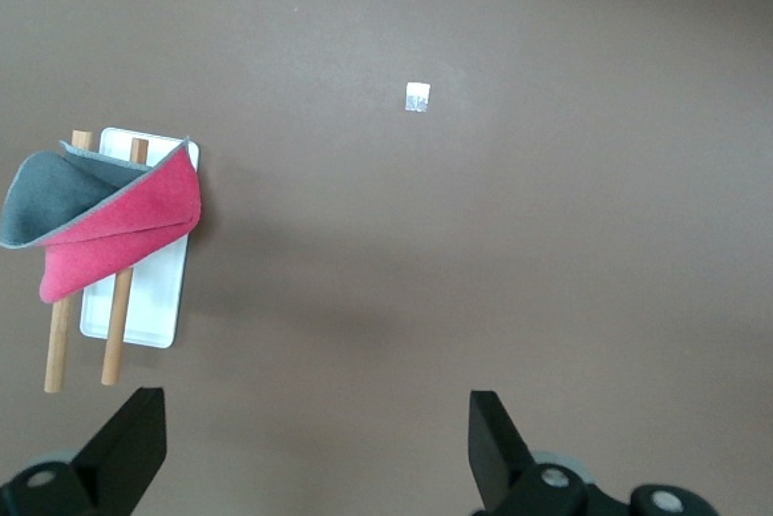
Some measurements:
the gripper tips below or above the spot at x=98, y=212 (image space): Below
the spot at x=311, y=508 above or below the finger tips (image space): Below
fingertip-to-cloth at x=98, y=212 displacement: Left: 207 mm, then up: 32 mm, then forward: 278 mm
